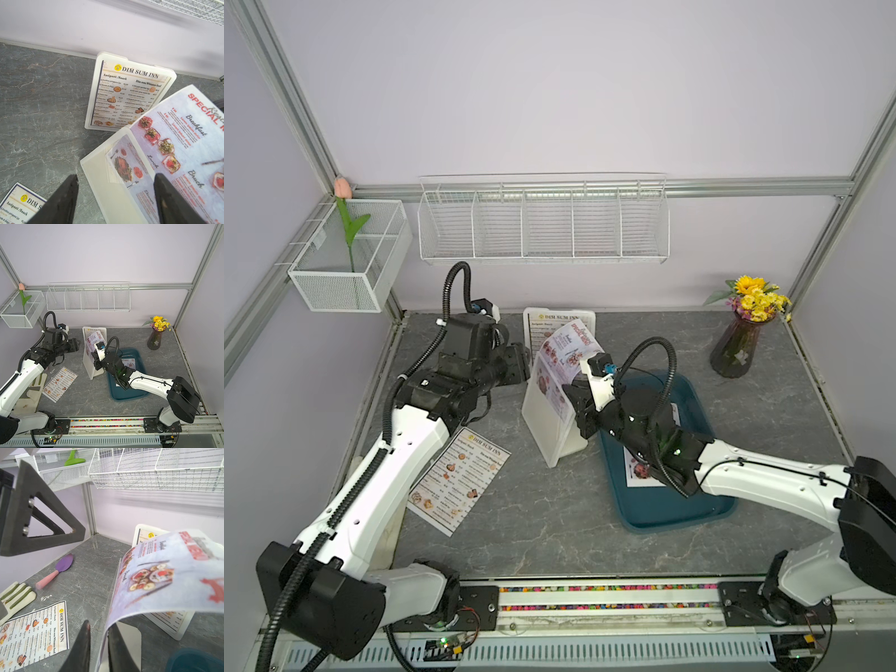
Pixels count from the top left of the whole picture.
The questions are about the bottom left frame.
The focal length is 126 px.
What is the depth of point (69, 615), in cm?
37.8
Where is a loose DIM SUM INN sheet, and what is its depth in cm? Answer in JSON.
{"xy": [33, 638], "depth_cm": 34.1}
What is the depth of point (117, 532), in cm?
66.4
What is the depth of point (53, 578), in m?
0.50
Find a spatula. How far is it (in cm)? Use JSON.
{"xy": [57, 571], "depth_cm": 52.3}
